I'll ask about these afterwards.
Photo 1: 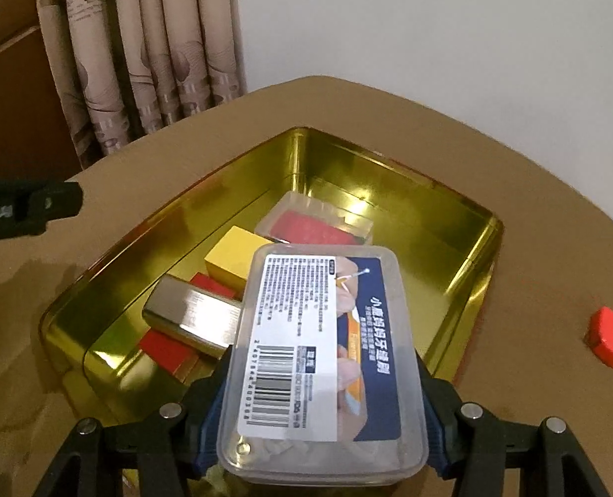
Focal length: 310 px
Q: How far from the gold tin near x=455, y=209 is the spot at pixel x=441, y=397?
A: 15.2 centimetres.
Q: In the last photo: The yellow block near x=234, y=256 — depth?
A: 17.7 centimetres.
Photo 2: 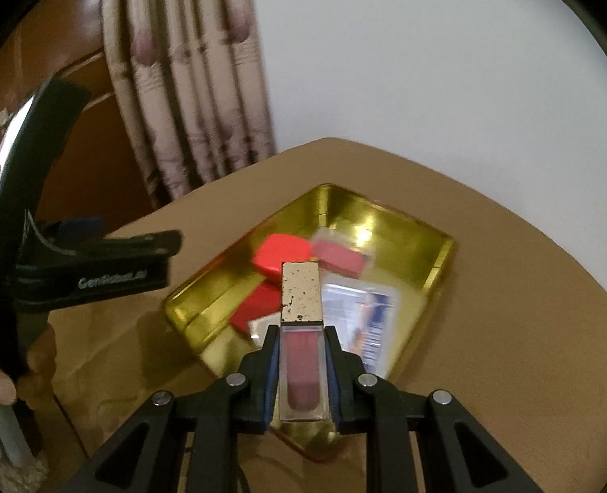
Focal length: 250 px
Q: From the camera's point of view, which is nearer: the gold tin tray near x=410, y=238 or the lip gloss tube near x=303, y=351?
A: The lip gloss tube.
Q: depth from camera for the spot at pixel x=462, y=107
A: 31.8 centimetres.
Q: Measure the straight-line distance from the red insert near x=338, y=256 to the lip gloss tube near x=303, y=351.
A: 17.1 centimetres.
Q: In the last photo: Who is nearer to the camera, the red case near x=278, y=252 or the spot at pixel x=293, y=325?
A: The spot at pixel x=293, y=325.
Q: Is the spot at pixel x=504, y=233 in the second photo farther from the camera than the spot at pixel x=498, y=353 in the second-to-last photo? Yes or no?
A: Yes.
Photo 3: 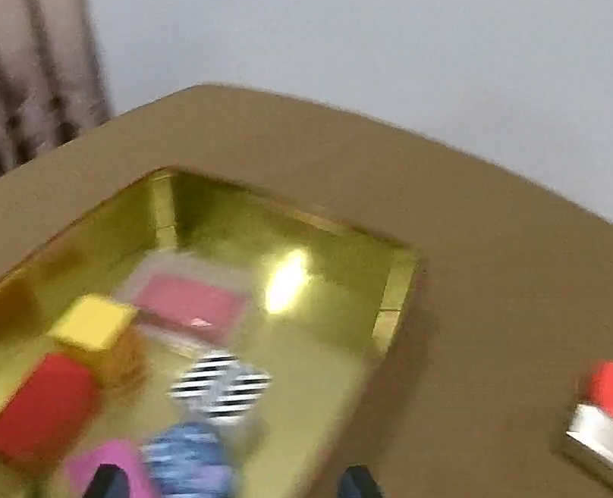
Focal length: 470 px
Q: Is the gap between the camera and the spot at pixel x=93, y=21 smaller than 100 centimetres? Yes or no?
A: Yes.
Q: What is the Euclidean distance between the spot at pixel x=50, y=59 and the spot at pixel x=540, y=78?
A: 70.6 centimetres.
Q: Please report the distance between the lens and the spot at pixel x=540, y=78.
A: 35.6 centimetres.
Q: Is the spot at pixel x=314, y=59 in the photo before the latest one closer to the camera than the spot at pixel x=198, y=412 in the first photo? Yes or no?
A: No.
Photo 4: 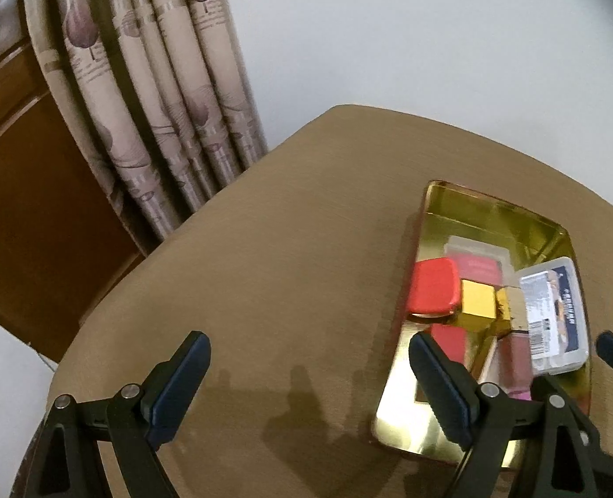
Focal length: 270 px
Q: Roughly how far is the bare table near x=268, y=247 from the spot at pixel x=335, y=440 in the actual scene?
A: 19.0 centimetres.
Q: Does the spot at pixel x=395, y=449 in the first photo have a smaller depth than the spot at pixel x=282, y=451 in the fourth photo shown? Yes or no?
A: Yes.
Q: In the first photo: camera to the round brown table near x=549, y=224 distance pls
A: 24.2 centimetres.
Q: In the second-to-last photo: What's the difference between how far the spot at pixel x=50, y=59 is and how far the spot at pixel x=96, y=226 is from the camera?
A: 39.9 centimetres.
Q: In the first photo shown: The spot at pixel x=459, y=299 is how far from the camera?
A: 18.2 centimetres.
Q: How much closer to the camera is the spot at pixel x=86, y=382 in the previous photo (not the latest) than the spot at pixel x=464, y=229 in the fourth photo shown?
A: 4.4 centimetres.
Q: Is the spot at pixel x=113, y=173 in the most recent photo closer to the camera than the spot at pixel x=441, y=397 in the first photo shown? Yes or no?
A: No.
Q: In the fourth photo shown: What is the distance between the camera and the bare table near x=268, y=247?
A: 27.2 centimetres.
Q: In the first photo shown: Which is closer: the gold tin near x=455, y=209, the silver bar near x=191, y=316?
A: The silver bar.
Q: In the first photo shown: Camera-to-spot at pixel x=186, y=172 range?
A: 28.2 centimetres.
